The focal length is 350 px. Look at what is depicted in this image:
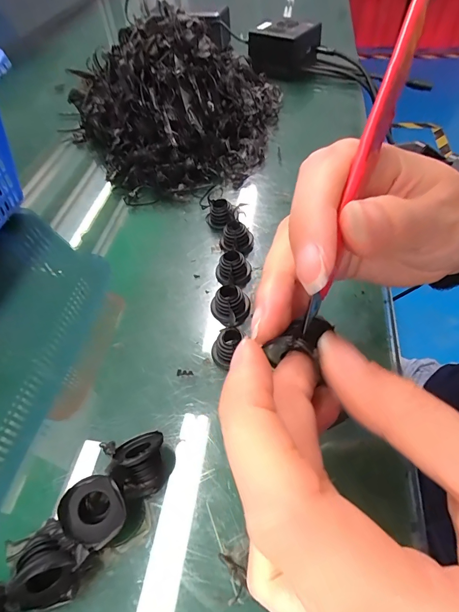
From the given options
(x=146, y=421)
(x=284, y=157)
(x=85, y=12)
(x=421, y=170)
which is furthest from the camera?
(x=85, y=12)

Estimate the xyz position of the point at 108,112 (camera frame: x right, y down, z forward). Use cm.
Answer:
(-12.4, -19.9, 35.7)

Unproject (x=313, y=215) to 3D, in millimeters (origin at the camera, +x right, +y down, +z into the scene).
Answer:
(25, -27, 104)

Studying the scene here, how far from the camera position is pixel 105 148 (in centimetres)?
37.7

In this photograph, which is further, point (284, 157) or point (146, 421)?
point (146, 421)

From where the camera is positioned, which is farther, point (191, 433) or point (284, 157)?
point (191, 433)

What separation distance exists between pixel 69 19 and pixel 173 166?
0.682m

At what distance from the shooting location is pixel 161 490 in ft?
0.608

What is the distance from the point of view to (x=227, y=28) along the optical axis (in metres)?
0.551

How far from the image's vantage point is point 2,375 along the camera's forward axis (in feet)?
1.051

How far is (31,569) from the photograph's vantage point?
0.146 metres

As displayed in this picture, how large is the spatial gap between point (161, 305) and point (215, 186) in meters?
0.324

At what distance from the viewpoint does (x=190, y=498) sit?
2.704 feet

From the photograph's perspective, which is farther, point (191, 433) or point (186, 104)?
point (191, 433)

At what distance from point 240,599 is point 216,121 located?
37.8 cm

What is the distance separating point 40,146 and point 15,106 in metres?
0.249

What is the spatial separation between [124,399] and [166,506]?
405 millimetres

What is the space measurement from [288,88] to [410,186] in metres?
0.433

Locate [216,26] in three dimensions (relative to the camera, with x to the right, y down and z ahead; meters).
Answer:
(-0.020, -0.425, 0.528)

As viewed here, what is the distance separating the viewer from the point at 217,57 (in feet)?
1.159

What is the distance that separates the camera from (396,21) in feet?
6.791

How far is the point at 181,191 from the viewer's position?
1.122 feet

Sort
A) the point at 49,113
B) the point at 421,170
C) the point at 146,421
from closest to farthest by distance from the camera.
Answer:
the point at 421,170 < the point at 146,421 < the point at 49,113
